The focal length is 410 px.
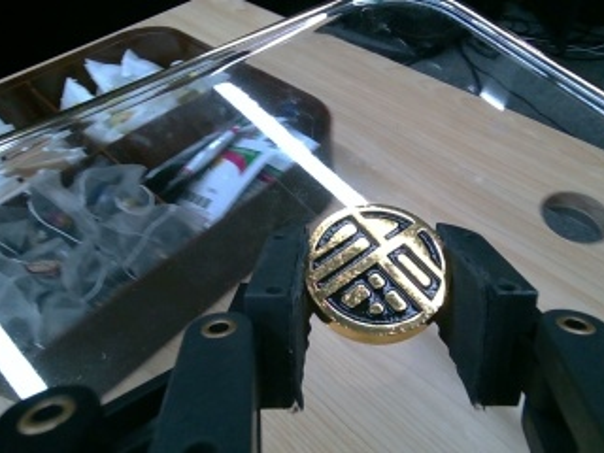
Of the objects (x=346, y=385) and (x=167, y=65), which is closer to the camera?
(x=346, y=385)

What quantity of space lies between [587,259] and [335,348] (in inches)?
7.07

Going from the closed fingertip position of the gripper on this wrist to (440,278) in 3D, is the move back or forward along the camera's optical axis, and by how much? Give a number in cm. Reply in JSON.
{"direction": "back", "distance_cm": 2.5}

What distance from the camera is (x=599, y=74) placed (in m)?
1.468

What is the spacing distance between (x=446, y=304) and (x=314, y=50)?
1.426 feet

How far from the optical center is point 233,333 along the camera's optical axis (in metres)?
0.068

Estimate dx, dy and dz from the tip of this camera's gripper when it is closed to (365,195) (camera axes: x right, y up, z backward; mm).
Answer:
(31, 31, -205)

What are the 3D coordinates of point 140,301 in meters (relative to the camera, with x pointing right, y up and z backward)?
(-0.083, -0.039, -0.221)

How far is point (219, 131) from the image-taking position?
307mm

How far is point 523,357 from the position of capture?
0.230 ft

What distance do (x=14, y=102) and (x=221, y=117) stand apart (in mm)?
175

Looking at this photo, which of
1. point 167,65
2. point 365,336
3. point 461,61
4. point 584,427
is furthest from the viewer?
point 461,61

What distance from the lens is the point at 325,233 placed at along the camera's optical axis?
3.81 inches

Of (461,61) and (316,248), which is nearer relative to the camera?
(316,248)

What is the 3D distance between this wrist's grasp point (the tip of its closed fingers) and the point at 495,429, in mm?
158

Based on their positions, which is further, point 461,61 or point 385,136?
point 461,61

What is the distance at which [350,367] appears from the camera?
233mm

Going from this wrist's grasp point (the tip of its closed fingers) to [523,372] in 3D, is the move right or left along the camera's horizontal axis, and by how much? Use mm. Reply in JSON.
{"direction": "right", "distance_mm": 22}

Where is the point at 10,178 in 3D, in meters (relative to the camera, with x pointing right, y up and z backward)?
(-0.192, 0.032, -0.286)

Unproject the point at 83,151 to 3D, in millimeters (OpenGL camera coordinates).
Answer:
(-151, 52, -298)

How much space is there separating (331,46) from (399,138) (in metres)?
0.178

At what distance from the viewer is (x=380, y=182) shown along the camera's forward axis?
0.323 meters

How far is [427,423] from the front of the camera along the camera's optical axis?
0.210 m

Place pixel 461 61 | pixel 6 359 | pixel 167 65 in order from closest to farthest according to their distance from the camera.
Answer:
pixel 6 359 → pixel 167 65 → pixel 461 61

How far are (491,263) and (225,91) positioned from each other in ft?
1.003

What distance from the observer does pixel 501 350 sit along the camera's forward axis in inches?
2.79

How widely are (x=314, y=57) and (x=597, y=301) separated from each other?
358 millimetres
